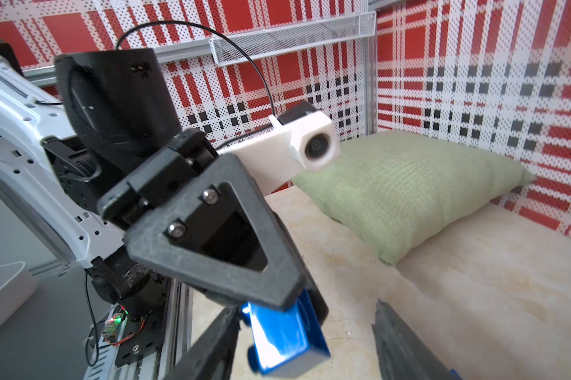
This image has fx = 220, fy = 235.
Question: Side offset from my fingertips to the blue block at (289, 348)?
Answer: Left 0.6cm.

